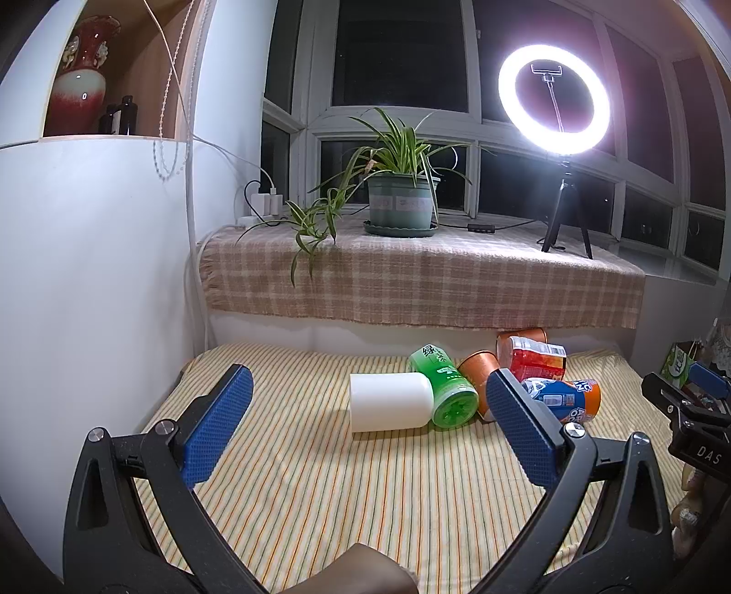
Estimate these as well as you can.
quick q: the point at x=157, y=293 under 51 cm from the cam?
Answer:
Yes
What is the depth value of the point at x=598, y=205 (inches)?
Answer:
34.8 in
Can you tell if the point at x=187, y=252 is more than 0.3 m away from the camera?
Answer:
Yes
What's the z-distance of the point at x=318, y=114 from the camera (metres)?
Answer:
0.894 m
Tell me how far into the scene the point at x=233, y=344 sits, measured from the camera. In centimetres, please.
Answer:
47.6 cm
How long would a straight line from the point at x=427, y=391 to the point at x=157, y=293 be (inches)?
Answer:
16.3 in
